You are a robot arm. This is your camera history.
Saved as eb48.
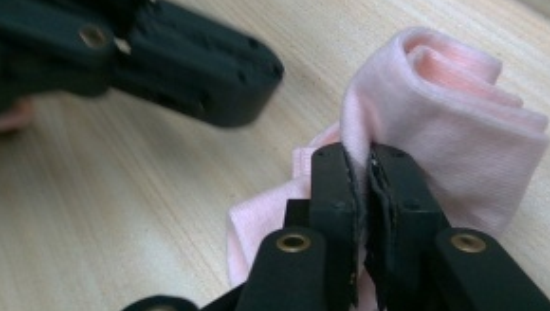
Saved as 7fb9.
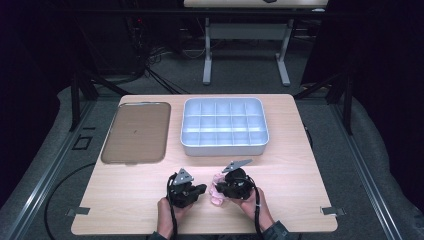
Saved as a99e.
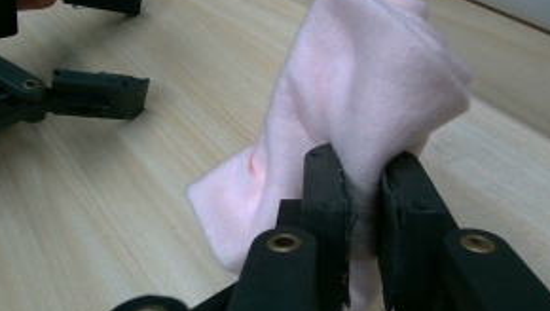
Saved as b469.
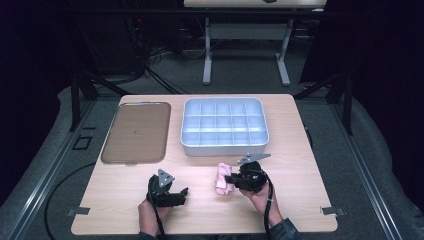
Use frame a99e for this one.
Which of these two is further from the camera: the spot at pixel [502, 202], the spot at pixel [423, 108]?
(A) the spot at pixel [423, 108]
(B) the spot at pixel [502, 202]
(B)
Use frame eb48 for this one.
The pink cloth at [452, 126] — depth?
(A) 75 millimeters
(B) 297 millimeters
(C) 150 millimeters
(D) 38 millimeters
(A)
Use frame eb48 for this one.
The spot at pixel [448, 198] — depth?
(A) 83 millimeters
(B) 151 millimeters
(A)
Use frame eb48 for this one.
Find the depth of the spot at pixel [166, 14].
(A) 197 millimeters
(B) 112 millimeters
(B)
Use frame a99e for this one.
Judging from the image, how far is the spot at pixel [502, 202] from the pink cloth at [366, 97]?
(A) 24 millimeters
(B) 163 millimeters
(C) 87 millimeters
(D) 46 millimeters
(C)
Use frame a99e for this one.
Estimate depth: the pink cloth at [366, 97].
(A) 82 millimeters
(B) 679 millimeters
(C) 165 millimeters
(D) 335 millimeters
(A)
